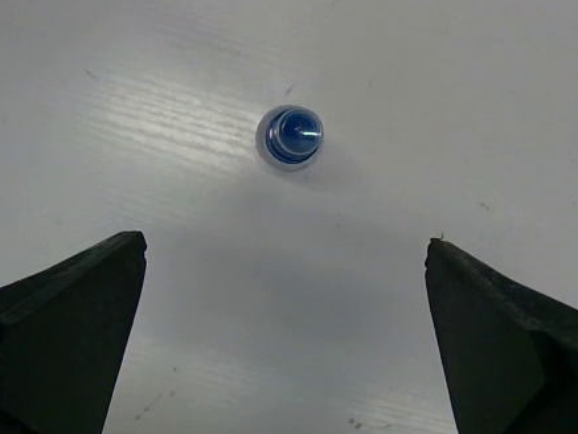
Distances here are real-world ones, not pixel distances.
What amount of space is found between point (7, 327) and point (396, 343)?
0.907 ft

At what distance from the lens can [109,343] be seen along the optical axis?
5.03 inches

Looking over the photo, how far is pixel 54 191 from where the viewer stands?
306 millimetres

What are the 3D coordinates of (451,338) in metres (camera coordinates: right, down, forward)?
(0.038, 0.028, 0.123)

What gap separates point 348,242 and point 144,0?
0.19 metres

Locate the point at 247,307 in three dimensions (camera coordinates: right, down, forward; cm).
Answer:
(-2.5, 5.5, 32.0)

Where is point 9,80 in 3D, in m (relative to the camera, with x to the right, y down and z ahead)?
(-0.161, -0.079, 0.298)

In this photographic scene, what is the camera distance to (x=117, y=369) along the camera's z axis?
13.5 cm

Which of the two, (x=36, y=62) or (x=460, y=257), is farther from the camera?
(x=36, y=62)

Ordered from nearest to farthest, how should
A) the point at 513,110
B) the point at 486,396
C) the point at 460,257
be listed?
the point at 486,396, the point at 460,257, the point at 513,110

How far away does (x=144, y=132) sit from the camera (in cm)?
30.7

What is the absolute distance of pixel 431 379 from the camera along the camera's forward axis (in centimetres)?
33.3

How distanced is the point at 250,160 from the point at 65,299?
216 mm

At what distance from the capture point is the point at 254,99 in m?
0.31

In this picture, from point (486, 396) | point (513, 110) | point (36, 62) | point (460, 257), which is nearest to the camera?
point (486, 396)

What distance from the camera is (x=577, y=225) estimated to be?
0.33 meters

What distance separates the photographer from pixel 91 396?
0.12 meters

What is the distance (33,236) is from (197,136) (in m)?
0.11

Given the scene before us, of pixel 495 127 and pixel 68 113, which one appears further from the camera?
pixel 495 127

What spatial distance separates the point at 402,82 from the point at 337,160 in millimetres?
63

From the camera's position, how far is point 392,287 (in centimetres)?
32.6

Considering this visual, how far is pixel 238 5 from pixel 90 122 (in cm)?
11.1
